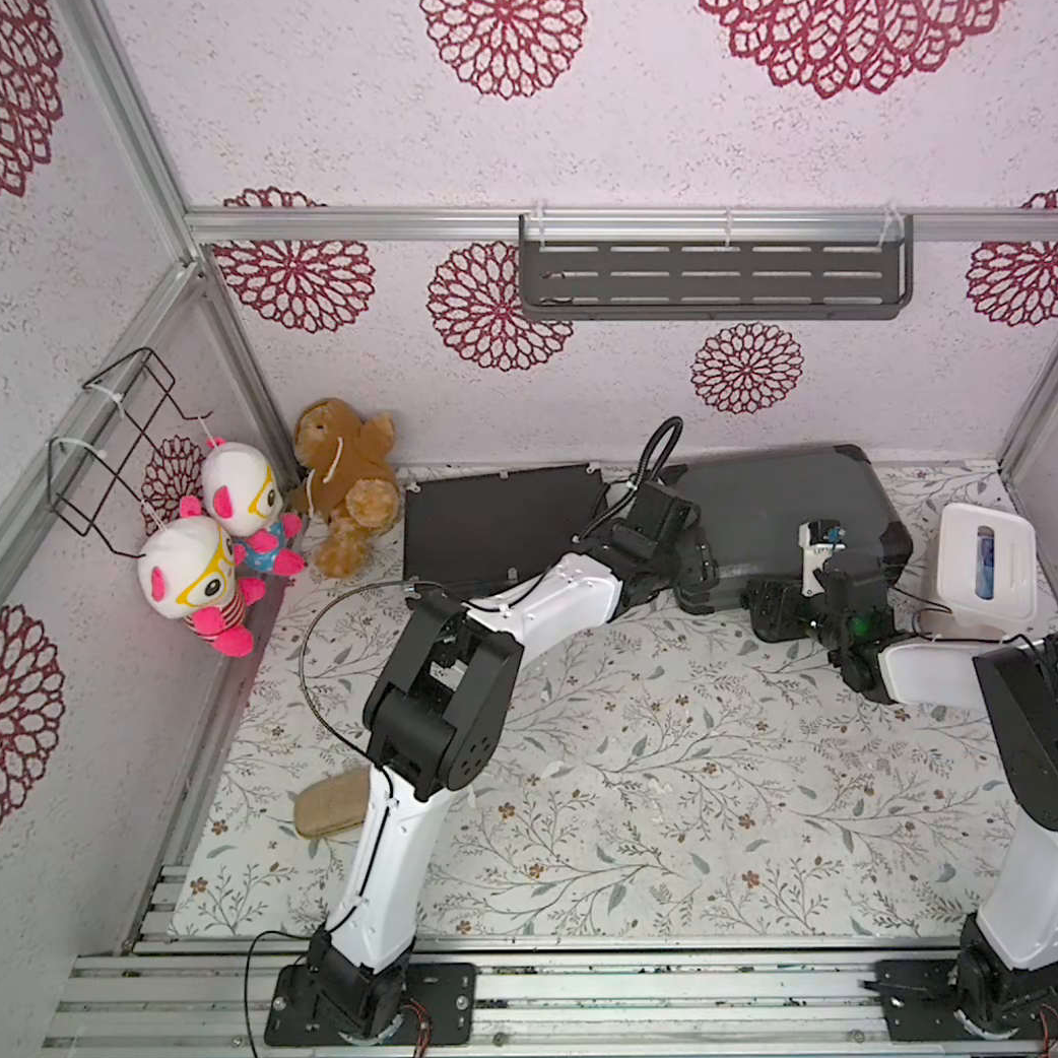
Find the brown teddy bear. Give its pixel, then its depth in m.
(346, 457), 1.118 m
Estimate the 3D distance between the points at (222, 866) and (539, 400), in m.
0.749
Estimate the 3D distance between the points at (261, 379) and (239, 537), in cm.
29.5
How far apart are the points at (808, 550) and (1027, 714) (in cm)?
41.4
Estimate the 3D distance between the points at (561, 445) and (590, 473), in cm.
13.5
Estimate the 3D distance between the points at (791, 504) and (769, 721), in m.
0.305
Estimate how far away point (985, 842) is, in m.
0.863
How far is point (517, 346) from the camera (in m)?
1.115
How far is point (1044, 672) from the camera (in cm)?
57.3
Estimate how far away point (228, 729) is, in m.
0.971
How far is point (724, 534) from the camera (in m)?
1.033
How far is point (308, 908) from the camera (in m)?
0.818
